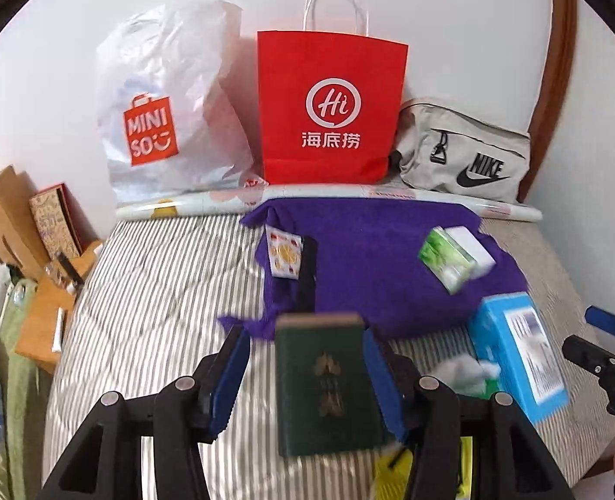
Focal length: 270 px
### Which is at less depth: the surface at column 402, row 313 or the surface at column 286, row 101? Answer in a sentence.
It's the surface at column 402, row 313.

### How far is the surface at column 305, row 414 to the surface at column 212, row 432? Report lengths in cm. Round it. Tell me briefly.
About 13cm.

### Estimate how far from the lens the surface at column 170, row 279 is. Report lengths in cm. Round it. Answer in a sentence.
It's roughly 32cm from the lens.

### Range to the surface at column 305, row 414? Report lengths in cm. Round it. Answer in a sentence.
The depth is 17cm.

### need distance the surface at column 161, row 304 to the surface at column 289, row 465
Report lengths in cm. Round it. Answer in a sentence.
I get 24cm.

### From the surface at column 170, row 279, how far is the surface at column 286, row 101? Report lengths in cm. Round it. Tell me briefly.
About 31cm apart.

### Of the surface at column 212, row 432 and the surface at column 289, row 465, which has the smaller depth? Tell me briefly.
Should be the surface at column 212, row 432.

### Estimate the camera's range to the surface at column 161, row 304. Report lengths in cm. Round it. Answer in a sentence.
Its depth is about 29cm.

